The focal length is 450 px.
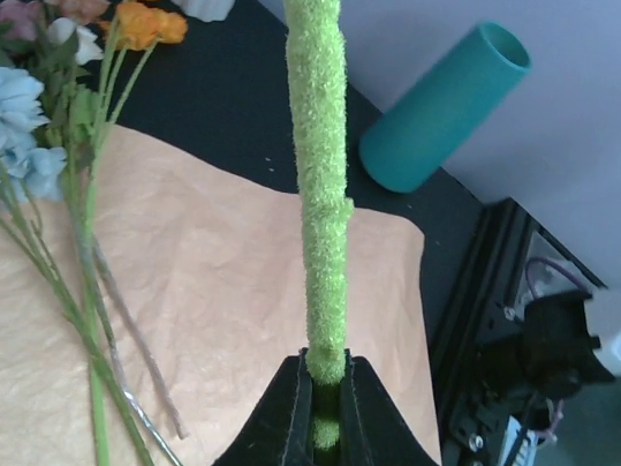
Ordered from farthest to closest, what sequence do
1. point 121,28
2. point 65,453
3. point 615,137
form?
point 615,137, point 121,28, point 65,453

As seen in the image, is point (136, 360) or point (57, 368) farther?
point (136, 360)

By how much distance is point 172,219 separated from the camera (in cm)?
41.8

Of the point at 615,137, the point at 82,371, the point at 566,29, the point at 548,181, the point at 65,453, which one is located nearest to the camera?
the point at 65,453

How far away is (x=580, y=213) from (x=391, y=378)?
17.72 inches

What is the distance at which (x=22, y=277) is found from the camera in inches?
13.40

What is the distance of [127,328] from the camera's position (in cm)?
35.7

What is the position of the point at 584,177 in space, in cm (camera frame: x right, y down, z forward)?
(40.3, -8.2, 64.5)

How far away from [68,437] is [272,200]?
0.275 metres

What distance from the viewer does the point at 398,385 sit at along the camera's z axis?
446mm

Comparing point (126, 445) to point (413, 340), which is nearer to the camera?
point (126, 445)

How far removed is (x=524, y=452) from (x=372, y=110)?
471mm

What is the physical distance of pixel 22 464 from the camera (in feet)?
0.958

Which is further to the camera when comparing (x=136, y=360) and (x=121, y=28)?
(x=121, y=28)

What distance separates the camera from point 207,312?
1.289 feet

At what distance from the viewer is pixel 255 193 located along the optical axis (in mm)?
479

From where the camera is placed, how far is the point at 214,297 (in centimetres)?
40.2

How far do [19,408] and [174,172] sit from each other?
23.3 centimetres

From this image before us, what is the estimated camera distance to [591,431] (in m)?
0.555

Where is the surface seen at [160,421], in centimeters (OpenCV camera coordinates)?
(-11.1, 14.0, 34.0)

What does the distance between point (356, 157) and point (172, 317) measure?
31.4 centimetres

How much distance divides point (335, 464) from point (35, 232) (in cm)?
33.9

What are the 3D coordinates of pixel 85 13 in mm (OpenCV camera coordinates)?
(-206, -202, 412)
